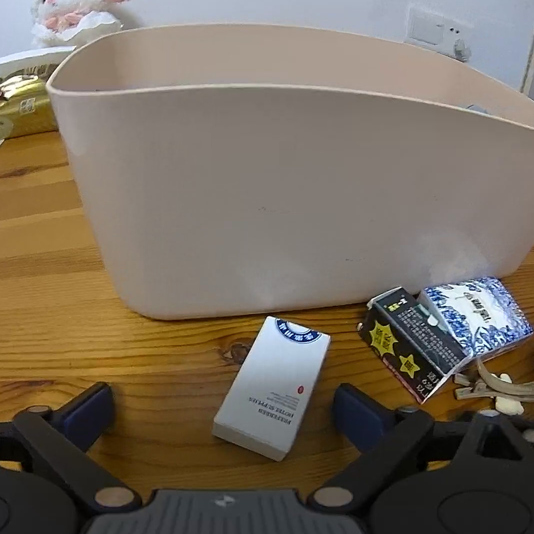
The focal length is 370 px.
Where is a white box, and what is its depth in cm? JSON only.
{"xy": [269, 388], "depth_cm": 14.5}
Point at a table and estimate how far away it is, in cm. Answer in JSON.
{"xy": [24, 292], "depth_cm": 20.2}
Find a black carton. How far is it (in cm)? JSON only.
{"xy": [408, 343], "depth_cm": 15.2}
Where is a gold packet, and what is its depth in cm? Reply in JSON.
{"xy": [17, 105], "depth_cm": 34.7}
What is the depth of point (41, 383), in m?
0.162
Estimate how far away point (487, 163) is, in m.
0.117
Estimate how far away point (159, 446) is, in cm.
14.4
